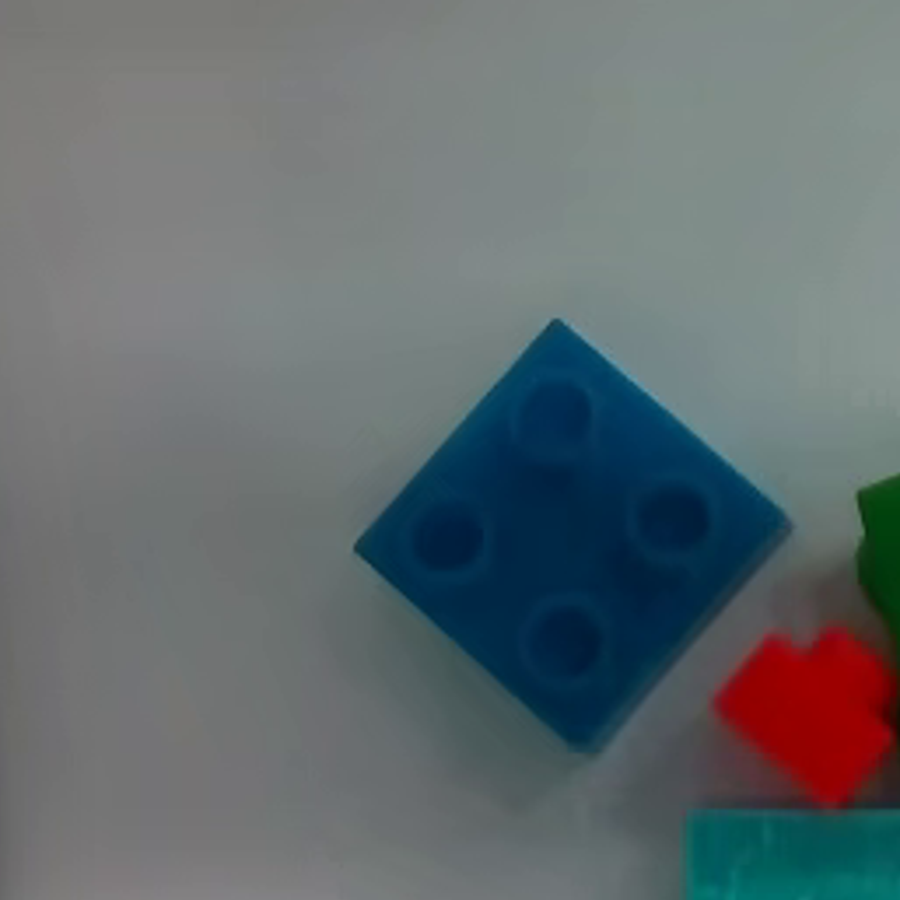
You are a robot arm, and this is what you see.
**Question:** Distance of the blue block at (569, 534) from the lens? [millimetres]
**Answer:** 206 millimetres

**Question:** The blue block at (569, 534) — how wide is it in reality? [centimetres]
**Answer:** 3.0 centimetres

